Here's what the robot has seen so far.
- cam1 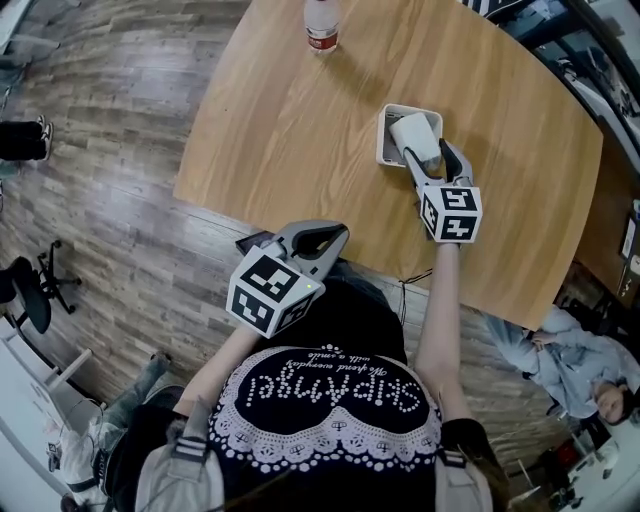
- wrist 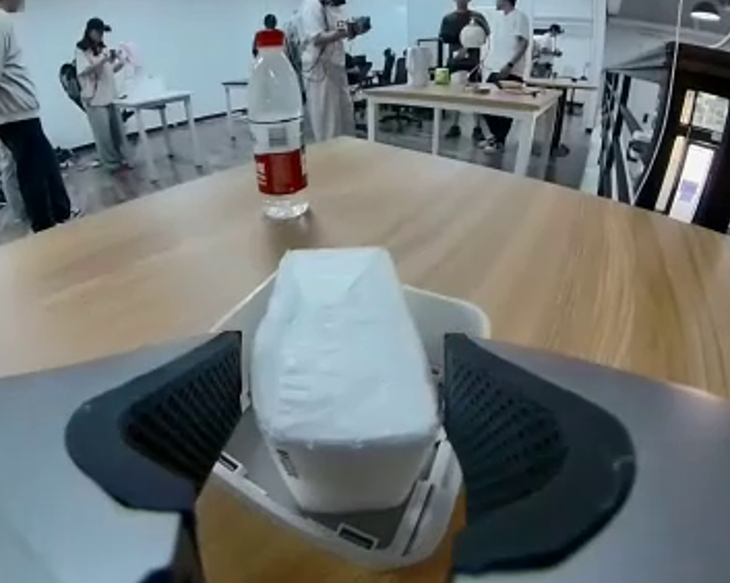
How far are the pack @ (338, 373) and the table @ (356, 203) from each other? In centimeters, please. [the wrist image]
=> approximately 33.8 cm
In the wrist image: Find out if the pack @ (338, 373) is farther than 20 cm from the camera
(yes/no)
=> no
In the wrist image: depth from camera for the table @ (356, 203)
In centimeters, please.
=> approximately 40.9 cm
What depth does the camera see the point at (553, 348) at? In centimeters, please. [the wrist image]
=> approximately 23.1 cm
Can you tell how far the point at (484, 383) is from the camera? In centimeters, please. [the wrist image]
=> approximately 7.7 cm
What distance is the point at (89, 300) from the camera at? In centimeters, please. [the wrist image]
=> approximately 24.5 cm
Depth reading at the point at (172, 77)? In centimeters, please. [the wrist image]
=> approximately 340.7 cm
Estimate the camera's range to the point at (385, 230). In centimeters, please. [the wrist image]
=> approximately 35.5 cm
